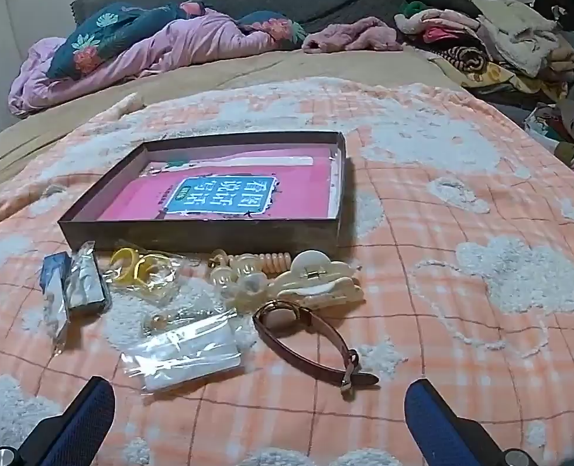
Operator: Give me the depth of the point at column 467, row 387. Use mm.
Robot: 208 millimetres
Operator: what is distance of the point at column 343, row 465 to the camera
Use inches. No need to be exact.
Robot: 7 inches
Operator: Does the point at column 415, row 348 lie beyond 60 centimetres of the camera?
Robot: no
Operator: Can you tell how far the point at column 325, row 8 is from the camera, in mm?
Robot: 1808 millimetres
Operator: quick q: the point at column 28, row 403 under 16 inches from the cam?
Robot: yes
